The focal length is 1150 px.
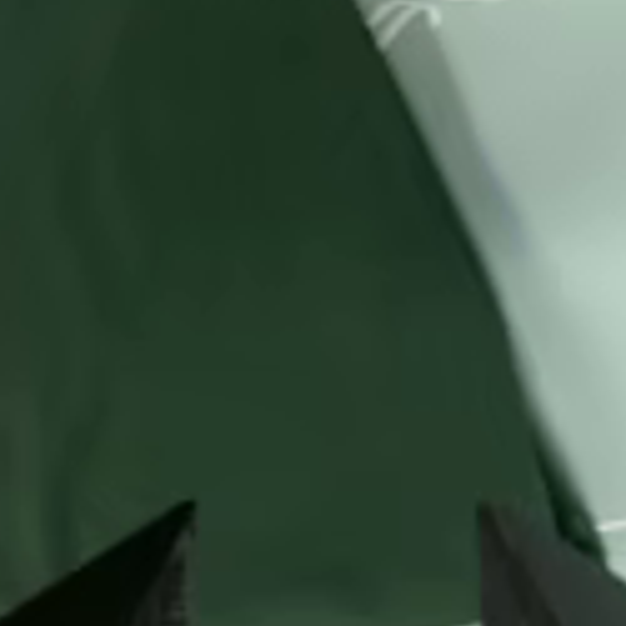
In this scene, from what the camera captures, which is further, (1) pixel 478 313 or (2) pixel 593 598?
(1) pixel 478 313

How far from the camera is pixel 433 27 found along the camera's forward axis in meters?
0.24

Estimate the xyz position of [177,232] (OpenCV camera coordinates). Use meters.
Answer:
(-0.035, -0.021, 0.295)

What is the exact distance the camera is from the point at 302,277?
0.28m

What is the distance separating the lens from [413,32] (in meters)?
0.24

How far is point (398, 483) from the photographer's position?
0.931 ft

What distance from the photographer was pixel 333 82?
25.8 centimetres

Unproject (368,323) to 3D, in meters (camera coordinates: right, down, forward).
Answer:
(0.013, 0.002, 0.273)

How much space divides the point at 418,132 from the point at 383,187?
1.6 centimetres

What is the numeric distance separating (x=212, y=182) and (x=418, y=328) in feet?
0.21

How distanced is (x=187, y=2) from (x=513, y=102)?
0.275 feet

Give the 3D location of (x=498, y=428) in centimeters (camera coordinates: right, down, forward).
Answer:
(4.3, 2.6, 26.3)

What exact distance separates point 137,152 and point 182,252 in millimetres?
28

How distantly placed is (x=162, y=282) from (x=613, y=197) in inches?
4.90

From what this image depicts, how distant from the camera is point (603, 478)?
9.89 inches

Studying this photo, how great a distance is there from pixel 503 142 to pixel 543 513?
0.279 feet

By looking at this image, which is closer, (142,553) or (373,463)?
(142,553)

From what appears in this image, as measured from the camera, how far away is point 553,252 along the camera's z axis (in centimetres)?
24.2

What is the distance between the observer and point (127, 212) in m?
0.30

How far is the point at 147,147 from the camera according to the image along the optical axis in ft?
0.96

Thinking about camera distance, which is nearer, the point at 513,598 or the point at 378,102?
the point at 513,598
